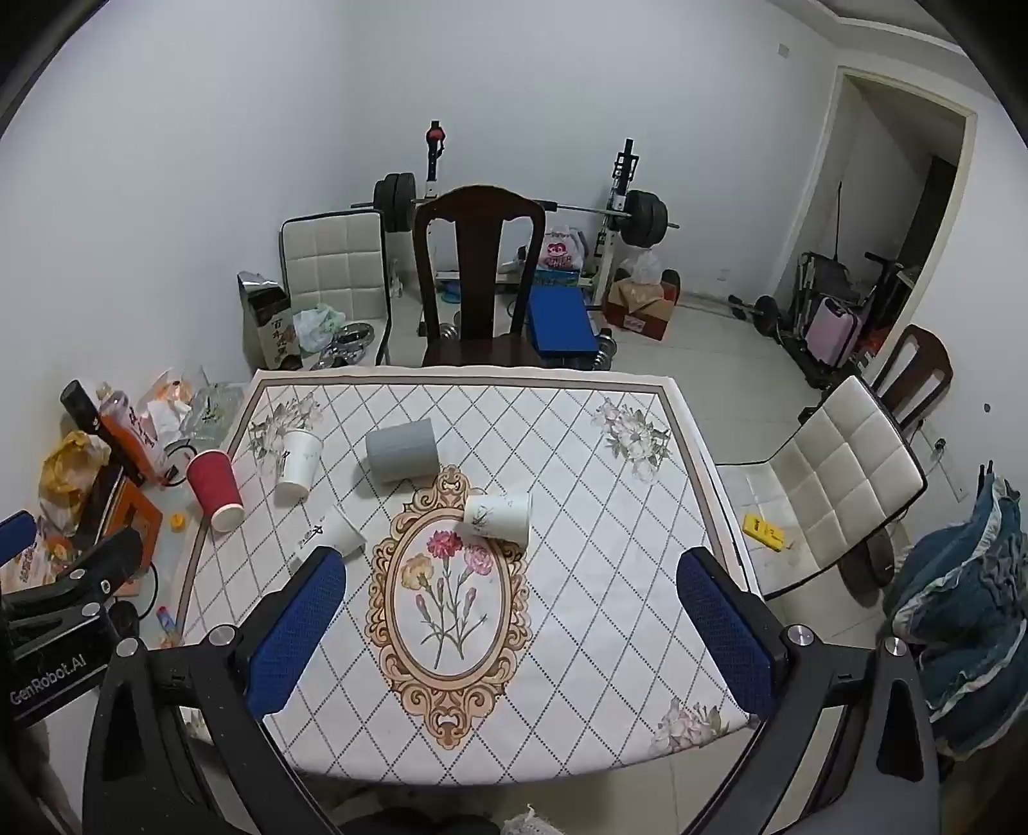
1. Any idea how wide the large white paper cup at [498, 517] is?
Something like 6 cm.
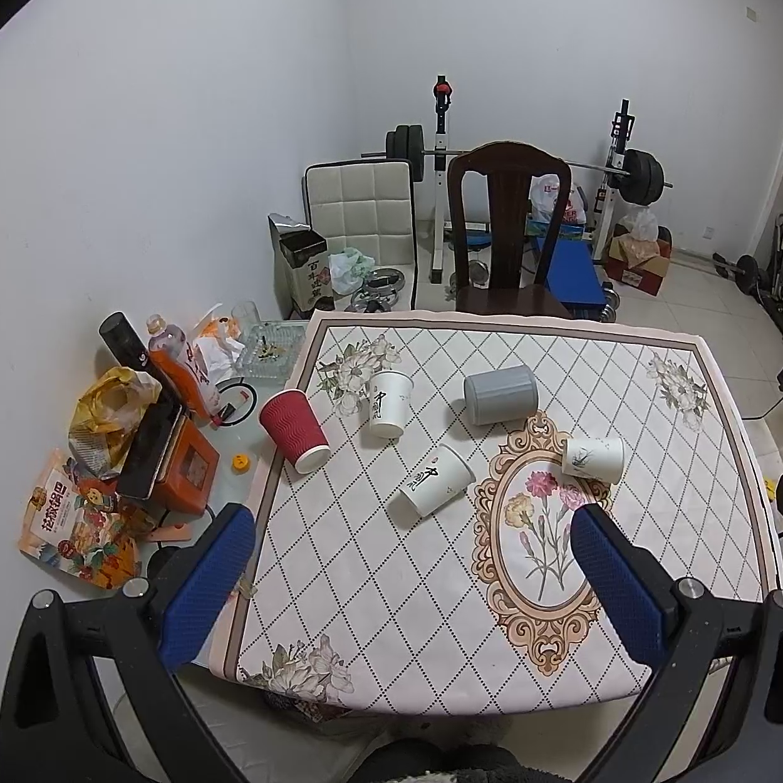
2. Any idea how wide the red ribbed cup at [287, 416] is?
Something like 7 cm.
